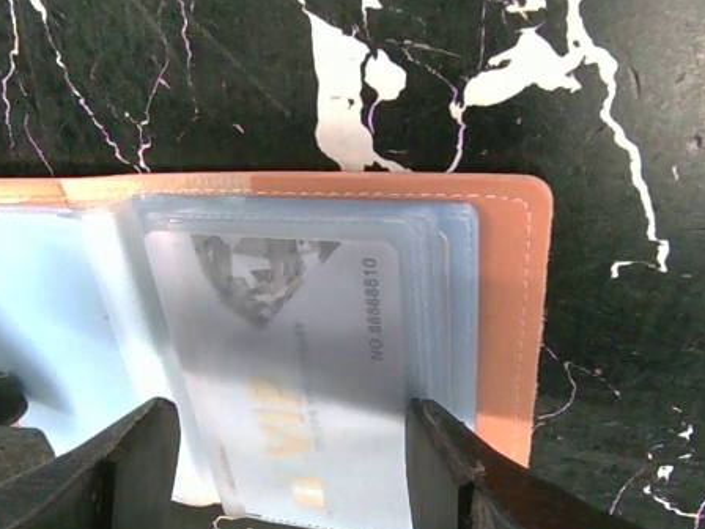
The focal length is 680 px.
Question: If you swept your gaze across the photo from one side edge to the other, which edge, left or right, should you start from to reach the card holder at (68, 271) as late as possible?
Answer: right

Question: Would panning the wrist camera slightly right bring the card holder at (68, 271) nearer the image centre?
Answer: no

